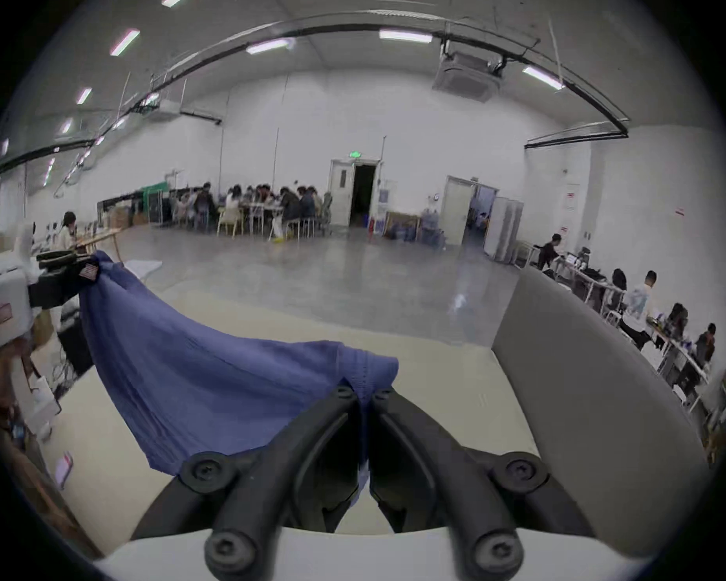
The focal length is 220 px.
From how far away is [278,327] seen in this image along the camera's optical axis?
112.8 centimetres

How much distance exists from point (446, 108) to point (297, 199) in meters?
5.309

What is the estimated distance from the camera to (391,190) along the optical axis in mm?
6294

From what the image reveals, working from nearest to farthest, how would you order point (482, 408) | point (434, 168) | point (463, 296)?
point (482, 408), point (463, 296), point (434, 168)

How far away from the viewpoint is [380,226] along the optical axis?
6598 mm

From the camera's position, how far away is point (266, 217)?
509.7cm

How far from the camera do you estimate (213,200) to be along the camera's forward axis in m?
4.555

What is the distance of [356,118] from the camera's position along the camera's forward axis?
17.977 feet

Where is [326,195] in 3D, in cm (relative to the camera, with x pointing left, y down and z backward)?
(91.3, -239.8, -527.5)

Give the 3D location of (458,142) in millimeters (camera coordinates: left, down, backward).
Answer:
(-2865, -4433, -5381)

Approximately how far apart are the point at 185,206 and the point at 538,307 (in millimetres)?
7637

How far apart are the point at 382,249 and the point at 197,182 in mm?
7974

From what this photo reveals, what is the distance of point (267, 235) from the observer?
16.716ft

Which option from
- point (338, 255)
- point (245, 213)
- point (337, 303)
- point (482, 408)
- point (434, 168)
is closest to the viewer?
point (482, 408)

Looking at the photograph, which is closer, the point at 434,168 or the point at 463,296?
the point at 463,296

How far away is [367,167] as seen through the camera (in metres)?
6.318

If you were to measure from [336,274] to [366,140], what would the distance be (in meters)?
4.896

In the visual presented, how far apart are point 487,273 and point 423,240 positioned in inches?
83.38

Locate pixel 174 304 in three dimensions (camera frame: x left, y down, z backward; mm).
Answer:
(1234, 97, -1128)

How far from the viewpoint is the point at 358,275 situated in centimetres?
346.6

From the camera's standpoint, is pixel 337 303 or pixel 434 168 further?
pixel 434 168

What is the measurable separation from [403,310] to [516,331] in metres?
1.774

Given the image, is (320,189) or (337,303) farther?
(320,189)
